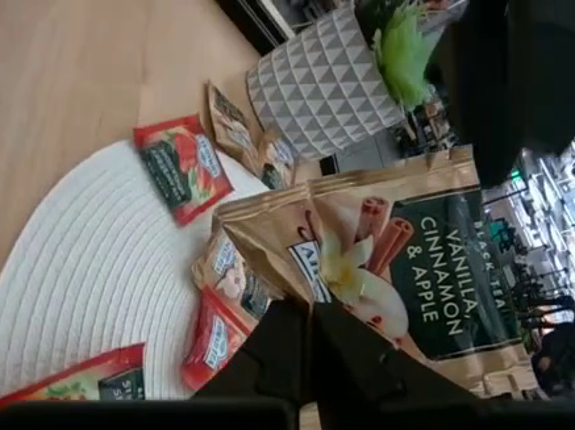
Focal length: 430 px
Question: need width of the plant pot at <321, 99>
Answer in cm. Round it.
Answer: 12 cm.

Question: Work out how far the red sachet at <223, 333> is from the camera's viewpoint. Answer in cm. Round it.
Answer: 25 cm.

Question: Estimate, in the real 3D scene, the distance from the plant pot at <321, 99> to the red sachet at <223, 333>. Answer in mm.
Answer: 260 mm.

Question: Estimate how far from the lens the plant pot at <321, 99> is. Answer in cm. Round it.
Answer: 41 cm.

